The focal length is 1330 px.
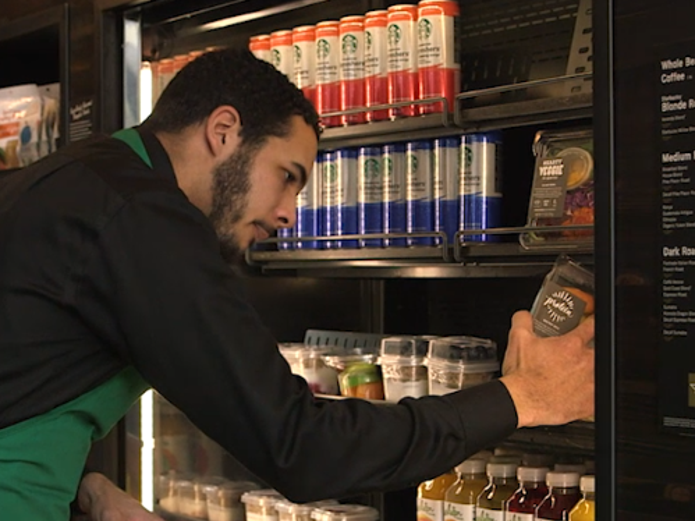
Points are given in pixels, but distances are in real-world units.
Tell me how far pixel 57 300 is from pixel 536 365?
72 centimetres

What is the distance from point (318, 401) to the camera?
1932 millimetres

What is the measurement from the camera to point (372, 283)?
2.94 meters

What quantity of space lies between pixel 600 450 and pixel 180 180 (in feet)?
2.46

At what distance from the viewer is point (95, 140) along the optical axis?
80.2 inches

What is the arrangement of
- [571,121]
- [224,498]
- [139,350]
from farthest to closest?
1. [224,498]
2. [571,121]
3. [139,350]

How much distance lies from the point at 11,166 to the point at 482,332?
1.38 m

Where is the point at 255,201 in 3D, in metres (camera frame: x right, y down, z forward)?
(-0.14, -0.09, 2.07)

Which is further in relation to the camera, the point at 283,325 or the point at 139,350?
the point at 283,325

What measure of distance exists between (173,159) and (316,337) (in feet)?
3.20

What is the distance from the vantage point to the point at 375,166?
2.63 m

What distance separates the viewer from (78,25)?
10.1 ft

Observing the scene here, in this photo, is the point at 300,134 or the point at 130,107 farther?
the point at 130,107

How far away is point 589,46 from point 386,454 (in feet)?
2.80

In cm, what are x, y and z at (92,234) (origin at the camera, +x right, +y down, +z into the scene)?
(-35, -4, 182)

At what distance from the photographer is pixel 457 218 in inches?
96.8

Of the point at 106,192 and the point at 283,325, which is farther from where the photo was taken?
the point at 283,325

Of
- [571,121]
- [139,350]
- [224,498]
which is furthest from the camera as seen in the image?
[224,498]

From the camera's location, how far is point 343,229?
2674 millimetres

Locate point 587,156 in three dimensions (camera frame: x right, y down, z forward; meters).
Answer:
(0.38, -0.17, 2.18)

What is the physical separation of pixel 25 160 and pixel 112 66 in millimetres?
502

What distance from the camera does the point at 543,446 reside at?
2.61 m

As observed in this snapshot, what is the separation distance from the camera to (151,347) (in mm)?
1797
